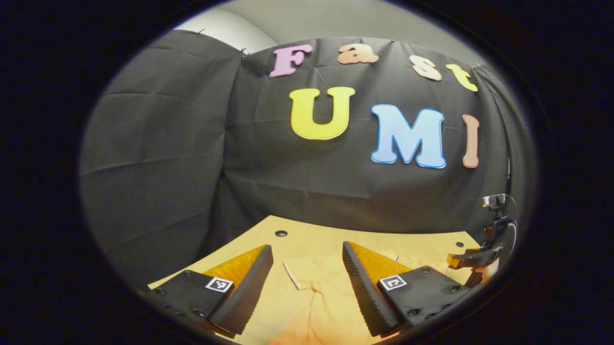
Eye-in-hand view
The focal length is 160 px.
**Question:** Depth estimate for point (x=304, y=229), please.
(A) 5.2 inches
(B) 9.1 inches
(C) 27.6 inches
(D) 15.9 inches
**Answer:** (C)

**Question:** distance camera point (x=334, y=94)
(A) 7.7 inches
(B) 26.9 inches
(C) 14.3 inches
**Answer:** (B)

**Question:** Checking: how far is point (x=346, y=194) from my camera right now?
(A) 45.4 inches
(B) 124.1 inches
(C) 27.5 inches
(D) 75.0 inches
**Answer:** (C)

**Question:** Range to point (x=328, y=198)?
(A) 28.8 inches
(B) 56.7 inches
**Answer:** (A)

